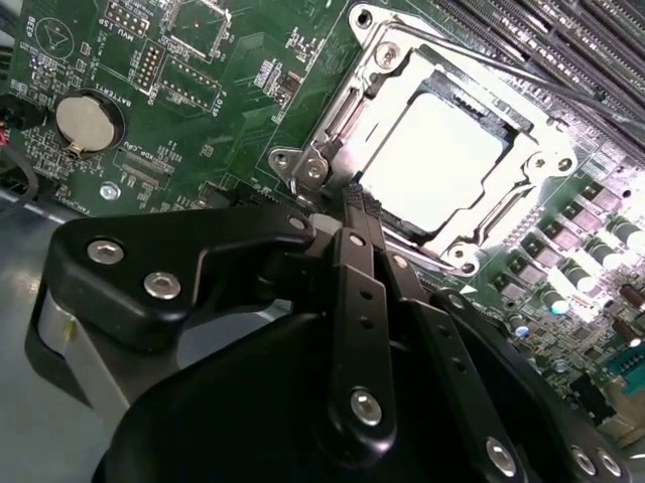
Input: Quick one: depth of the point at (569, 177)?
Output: 156 millimeters
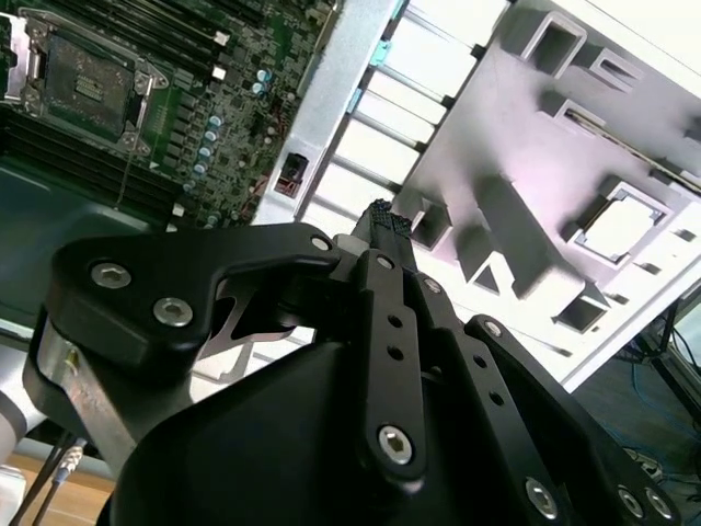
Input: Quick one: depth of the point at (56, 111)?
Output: 320 millimeters
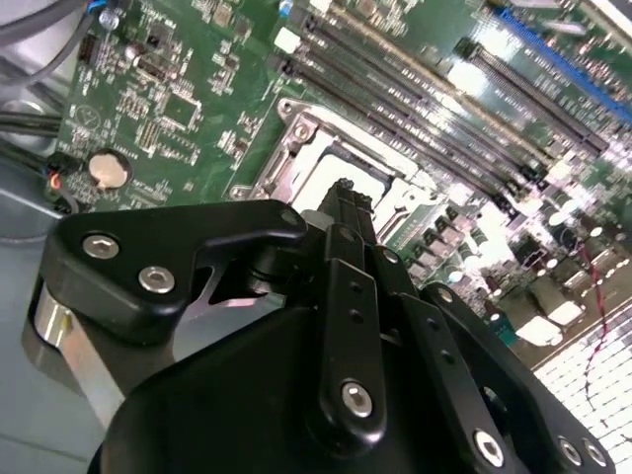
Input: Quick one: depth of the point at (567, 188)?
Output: 216 millimeters
